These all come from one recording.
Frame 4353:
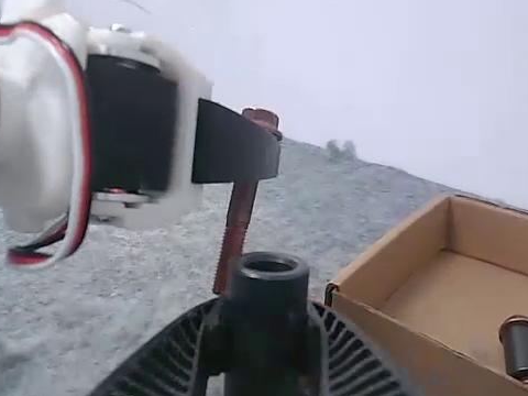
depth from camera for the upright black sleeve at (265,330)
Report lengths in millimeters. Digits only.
116

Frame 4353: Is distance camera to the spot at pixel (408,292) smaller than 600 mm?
Yes

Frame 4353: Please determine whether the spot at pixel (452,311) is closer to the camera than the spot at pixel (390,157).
Yes

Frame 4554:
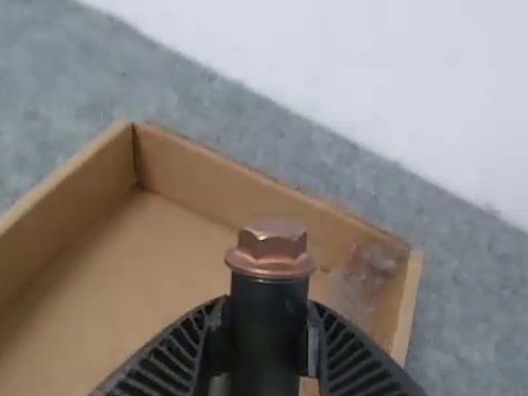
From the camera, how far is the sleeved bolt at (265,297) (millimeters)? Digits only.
114

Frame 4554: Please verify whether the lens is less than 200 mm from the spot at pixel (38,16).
No

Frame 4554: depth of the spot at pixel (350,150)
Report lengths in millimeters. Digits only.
405

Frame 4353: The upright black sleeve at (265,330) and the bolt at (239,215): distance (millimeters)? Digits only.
72

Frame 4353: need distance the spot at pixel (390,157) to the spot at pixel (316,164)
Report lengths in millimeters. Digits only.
78

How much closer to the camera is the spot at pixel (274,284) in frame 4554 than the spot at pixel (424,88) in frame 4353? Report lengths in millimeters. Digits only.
360

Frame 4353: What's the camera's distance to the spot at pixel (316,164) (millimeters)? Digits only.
525

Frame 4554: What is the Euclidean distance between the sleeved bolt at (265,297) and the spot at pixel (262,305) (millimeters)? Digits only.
2

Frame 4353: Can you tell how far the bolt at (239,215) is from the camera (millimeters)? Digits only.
183

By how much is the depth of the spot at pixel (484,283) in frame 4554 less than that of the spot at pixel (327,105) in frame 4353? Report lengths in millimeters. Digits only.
204

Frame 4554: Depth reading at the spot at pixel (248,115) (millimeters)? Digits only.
401

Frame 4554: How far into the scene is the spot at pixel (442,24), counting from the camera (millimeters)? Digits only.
322

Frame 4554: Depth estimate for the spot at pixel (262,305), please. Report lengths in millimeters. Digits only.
114

